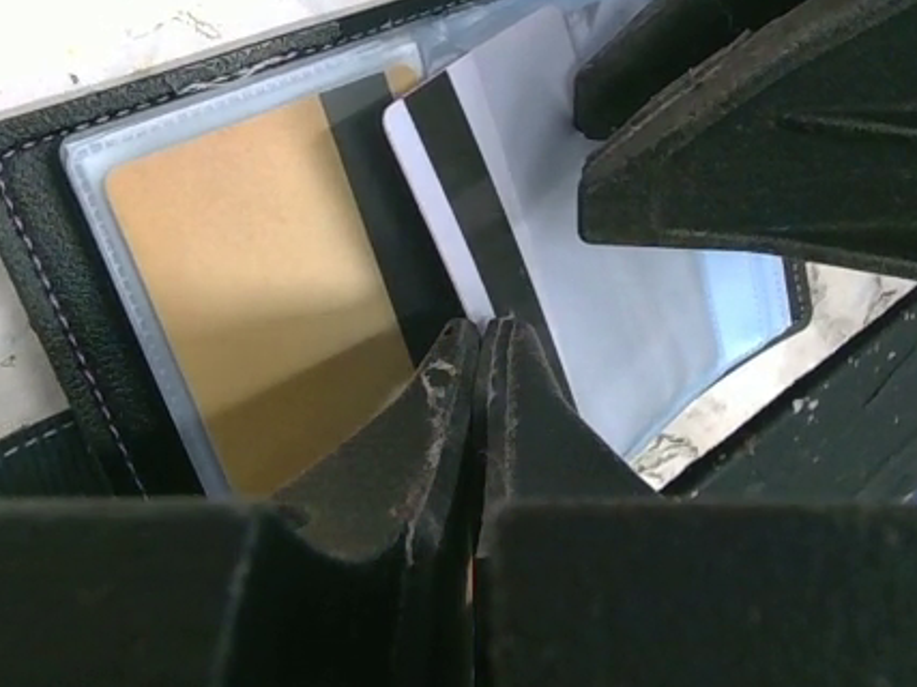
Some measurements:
How far from the camera would you say the card holder at (24,196) is?
A) 12.3 cm B) 17.4 cm C) 24.5 cm
A
how far sideways is the card holder at (24,196) from the tool tip
A) right: 6.1 cm B) left: 6.1 cm
B
